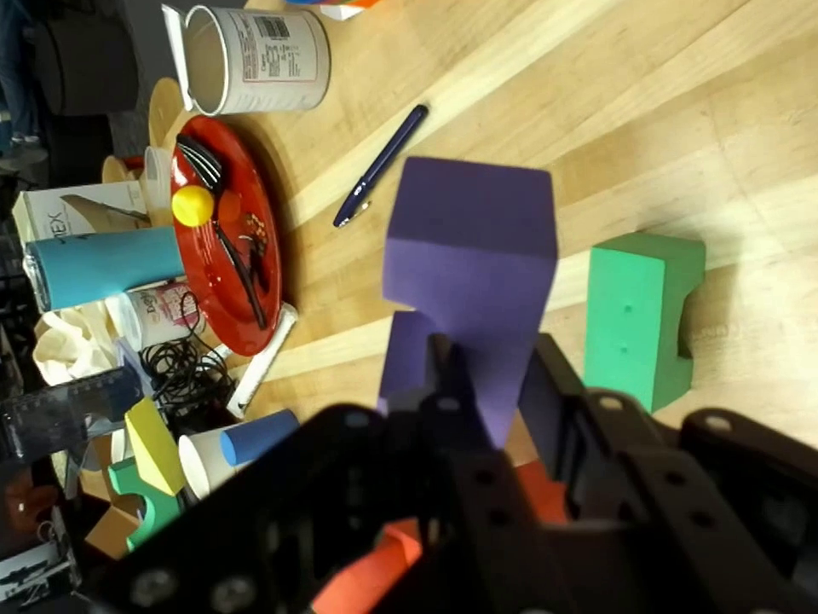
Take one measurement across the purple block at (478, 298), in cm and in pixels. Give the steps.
Actual size ≈ 4.0 cm
Edges: (382, 274), (543, 315)
Size in pixels = √((543 - 382)² + (315 - 274)²) = 166 px
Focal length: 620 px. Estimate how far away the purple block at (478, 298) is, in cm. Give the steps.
Distance from the camera = focal length · actual size / size in pixels = 620 · 4.0 / 166 = 14.9 cm
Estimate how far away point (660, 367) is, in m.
0.283
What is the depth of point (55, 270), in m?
0.707
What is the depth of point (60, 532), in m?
5.268
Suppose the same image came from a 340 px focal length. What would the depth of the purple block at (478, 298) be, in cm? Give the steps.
Distance from the camera = focal length · actual size / size in pixels = 340 · 4.0 / 166 = 8.2 cm
